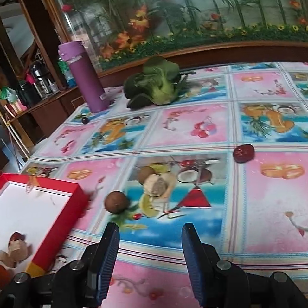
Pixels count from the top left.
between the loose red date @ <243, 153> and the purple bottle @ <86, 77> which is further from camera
The purple bottle.
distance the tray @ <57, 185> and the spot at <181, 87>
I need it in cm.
Just about 32.3 centimetres.
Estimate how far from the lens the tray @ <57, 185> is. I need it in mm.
About 252 millimetres.
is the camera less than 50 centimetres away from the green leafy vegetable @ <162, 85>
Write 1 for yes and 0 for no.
1
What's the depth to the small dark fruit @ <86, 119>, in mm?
About 478 millimetres from the camera.
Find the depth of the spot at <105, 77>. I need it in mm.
Somewhere near 1328 millimetres.
